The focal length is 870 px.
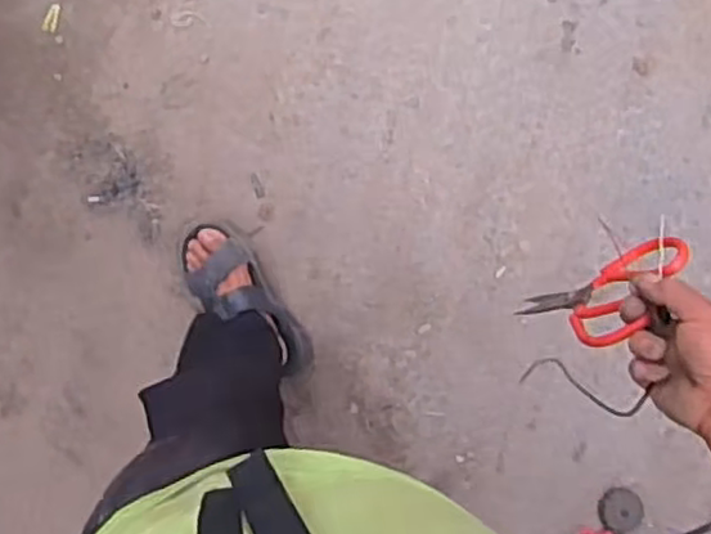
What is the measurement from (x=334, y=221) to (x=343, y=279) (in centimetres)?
9.9

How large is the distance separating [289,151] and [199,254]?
0.234 meters

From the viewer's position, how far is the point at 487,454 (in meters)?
1.502

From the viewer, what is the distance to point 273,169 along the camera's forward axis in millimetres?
1443

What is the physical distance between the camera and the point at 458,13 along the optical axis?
4.816ft

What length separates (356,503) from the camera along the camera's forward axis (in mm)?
614

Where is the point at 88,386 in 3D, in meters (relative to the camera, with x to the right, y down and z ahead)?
(-0.444, 0.199, 1.452)

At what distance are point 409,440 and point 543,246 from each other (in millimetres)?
410

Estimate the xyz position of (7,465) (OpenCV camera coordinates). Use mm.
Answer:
(-575, 327, 1442)

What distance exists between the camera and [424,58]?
57.82 inches

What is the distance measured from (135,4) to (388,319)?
2.174 ft

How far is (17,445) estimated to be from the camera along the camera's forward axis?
1.437 m

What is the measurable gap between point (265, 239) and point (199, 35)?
348 millimetres

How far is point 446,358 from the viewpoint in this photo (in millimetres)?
1495

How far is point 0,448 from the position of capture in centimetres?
143.4

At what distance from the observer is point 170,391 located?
1039mm

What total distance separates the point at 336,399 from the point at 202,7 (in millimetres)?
680

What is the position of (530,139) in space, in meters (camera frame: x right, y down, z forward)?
(0.302, -0.219, 1.497)
